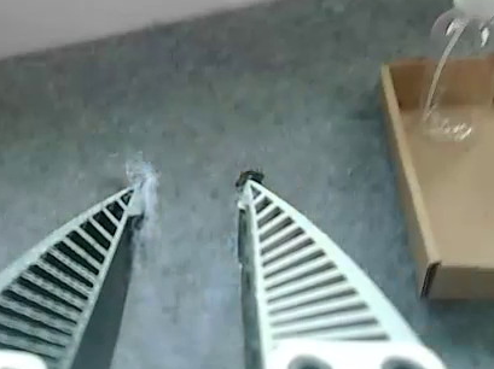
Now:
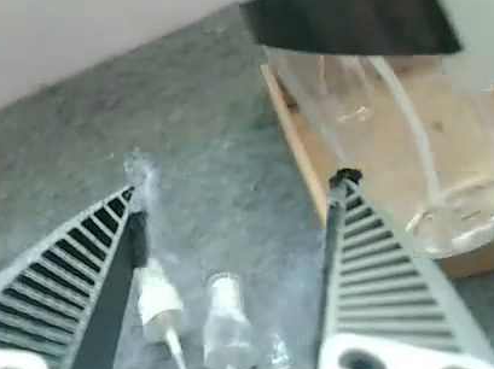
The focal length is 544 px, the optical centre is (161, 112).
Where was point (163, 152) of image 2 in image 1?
[267, 119]
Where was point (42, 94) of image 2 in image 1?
[156, 31]
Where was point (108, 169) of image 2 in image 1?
[215, 122]
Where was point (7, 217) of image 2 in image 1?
[121, 144]
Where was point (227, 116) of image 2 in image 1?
[332, 98]
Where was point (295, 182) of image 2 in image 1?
[388, 178]
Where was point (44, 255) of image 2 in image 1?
on the gripper
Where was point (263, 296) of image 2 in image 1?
hidden
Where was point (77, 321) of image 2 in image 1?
on the gripper
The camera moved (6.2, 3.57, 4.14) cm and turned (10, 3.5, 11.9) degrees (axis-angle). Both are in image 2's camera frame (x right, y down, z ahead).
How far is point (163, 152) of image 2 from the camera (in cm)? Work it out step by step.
In image 1: (267, 119)
Lens distortion: small
Corrected for the turn = (267, 119) rotated by (-10, -3.5, -11.9) degrees = (243, 195)
Parallax in x = 243 - 163 = 80 px
Pixels from centre = 243 - 161 = 82 px
Depth = (focal length · move right - pixels from centre · move ahead) / parallax = (544 · 6.2 - 82 · 4.14) / 80 = (3372.8 - 339.48) / 80 = 3033.32 / 80 = 37.9 cm
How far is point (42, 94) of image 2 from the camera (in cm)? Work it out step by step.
In image 1: (156, 31)
Lens distortion: small
Corrected for the turn = (156, 31) rotated by (-10, -3.5, -11.9) degrees = (116, 132)
Parallax in x = 116 - 42 = 74 px
Pixels from centre = 116 - 161 = -45 px
Depth = (focal length · move right - pixels from centre · move ahead) / parallax = (544 · 6.2 - (-45) · 4.14) / 74 = (3372.8 - (-186.3)) / 74 = 3559.1 / 74 = 48.1 cm
